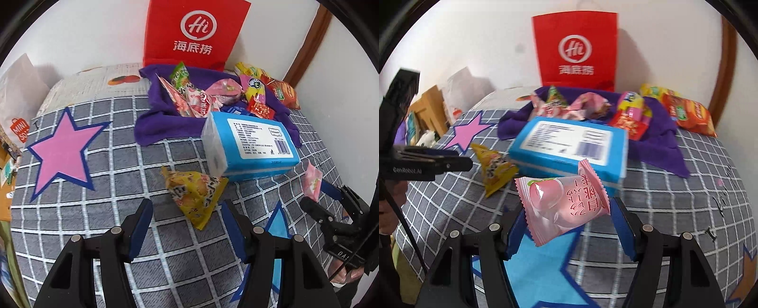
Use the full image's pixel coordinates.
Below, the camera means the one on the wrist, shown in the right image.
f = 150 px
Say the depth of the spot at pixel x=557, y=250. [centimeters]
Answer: Somewhere near 14.8 centimeters.
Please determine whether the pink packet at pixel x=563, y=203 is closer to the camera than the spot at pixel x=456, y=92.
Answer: Yes
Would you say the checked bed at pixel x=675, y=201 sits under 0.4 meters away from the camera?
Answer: Yes
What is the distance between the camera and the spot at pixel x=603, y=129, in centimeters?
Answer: It's 20.3 centimeters away.
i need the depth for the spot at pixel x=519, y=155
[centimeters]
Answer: It's 18.7 centimeters away.
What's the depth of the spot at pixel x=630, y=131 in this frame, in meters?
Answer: The depth is 0.258 meters.
